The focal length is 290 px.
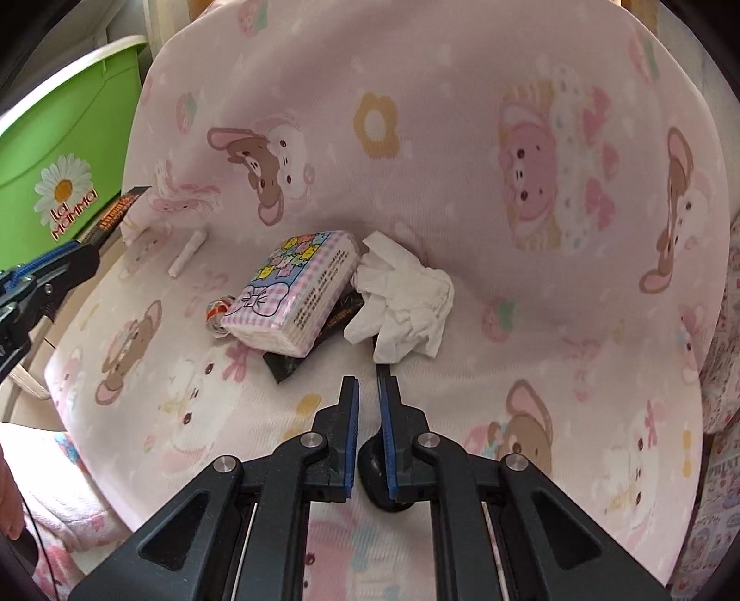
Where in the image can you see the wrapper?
(118,215)

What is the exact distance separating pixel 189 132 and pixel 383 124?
0.13 metres

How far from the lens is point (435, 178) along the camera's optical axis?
129 mm

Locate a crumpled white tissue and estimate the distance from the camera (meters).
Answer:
(403,301), 0.143 meters

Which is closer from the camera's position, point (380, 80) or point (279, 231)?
point (380, 80)

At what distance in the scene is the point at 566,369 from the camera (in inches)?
5.29

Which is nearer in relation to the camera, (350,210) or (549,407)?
(549,407)

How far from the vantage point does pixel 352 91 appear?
10.6 centimetres

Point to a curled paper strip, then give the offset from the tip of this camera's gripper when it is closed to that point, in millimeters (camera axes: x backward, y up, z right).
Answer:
(218, 315), offset (-26, 35, -93)

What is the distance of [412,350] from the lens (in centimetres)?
14.9

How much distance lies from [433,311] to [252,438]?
113mm

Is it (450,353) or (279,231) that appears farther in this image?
(279,231)

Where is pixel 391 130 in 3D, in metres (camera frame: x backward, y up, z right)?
(-0.117, 0.087, 0.010)

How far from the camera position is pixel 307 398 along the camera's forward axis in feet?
0.45

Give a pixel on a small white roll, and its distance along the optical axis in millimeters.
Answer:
(188,254), 209 millimeters

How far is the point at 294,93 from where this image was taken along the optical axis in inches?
4.35

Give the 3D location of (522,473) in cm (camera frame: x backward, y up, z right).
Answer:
(-6.0, -4.4, 4.2)

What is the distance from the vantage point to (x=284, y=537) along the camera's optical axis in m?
0.04

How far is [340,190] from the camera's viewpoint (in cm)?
15.5

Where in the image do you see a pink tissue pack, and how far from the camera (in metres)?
(292,291), 0.128 metres

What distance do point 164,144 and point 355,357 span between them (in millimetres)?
205

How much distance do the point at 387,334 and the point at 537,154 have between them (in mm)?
113
